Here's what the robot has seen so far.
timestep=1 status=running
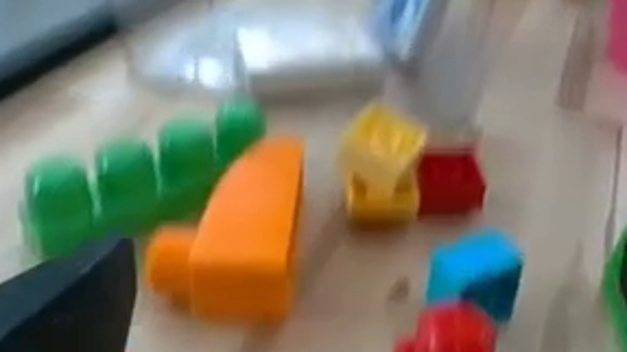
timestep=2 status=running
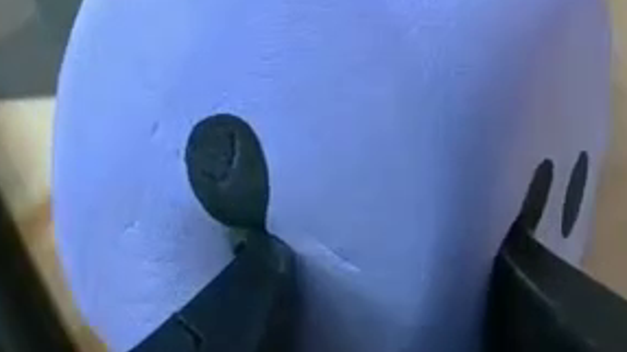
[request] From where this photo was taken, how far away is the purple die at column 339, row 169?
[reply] Around 3.4 in
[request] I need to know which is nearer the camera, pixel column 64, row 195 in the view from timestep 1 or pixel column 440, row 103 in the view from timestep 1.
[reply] Pixel column 64, row 195 in the view from timestep 1
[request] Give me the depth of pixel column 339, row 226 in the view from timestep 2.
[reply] Around 3.4 in
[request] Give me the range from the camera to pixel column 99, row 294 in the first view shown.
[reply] Around 3.6 in
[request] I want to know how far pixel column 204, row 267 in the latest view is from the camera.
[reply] Around 3.8 in
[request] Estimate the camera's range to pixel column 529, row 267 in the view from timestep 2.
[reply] Around 3.5 in
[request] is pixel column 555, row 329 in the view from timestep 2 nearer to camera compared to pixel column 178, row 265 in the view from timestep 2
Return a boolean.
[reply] True
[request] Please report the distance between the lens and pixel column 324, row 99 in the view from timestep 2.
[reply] Around 3.4 in
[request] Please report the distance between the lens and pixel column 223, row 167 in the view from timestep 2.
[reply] Around 3.7 in
